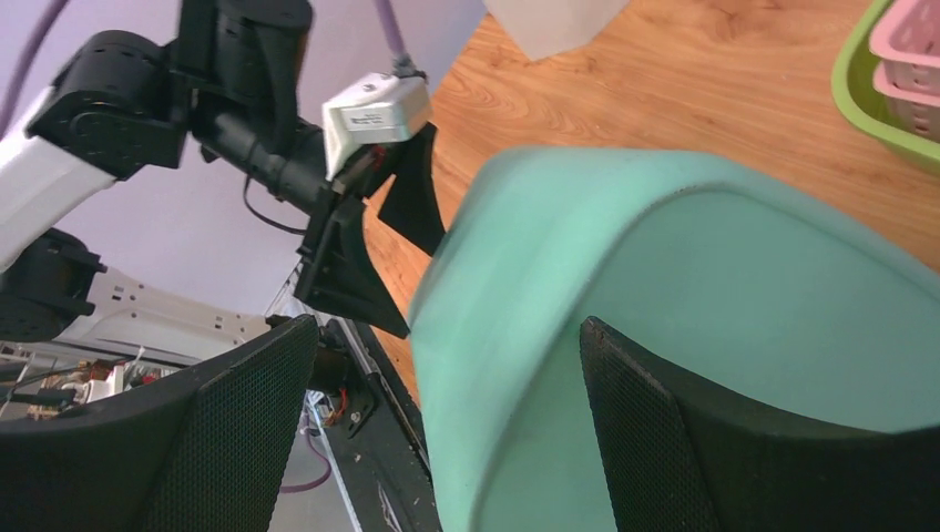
To end up at the pink basket at (x=906, y=33), should the teal container at (x=664, y=243) be nudged left or right?
right
can you tell me if the pink basket at (x=906, y=33) is down or up from the teal container at (x=664, y=243) in the picture?
up
To reach the pink basket at (x=906, y=33), which is stationary, would the teal container at (x=664, y=243) move closer to the camera or farther from the camera?
farther
